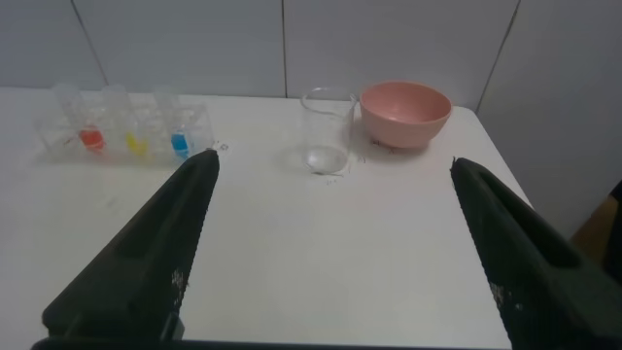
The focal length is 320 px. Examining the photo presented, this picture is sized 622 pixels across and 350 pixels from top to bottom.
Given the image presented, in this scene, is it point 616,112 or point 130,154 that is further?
point 616,112

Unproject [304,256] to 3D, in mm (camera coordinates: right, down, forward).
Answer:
(-5, 91, 372)

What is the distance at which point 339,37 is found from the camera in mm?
589

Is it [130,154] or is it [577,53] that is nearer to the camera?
[130,154]

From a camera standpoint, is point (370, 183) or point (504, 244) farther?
point (370, 183)

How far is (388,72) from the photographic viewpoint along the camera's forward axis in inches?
24.50

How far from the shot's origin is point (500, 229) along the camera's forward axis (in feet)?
0.30

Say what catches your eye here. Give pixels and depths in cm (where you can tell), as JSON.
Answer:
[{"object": "red tube", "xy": [91, 131], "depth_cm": 48.8}, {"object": "beaker", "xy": [326, 131]}, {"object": "blue tube", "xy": [179, 136], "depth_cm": 46.7}]

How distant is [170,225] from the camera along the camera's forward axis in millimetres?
84

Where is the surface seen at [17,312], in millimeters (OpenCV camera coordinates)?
(-299, 137, 320)

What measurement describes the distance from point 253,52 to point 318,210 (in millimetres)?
372

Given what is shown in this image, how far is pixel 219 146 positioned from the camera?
543 mm

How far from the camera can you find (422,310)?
1.054 feet

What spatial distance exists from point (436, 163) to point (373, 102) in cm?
15.3

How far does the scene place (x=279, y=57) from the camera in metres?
0.62

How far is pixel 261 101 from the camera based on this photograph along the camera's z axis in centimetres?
66.8

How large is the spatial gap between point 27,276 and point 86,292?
0.40 metres

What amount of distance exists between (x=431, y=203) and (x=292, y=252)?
207 mm
